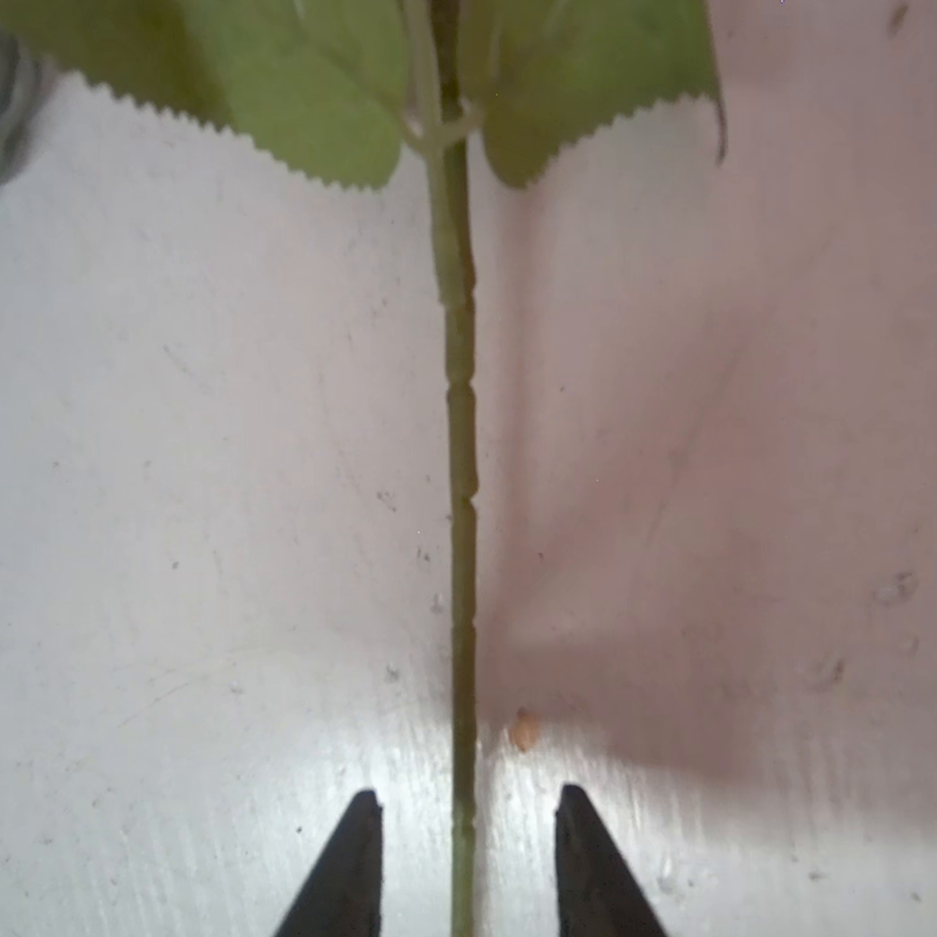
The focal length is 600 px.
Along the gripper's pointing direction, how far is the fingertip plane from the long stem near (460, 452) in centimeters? ~3.5 centimetres.
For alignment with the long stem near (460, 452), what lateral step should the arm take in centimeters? 0.3 centimetres to the left.
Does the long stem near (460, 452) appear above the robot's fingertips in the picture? Yes.
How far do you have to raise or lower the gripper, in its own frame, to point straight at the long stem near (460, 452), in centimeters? 4.4 centimetres up.
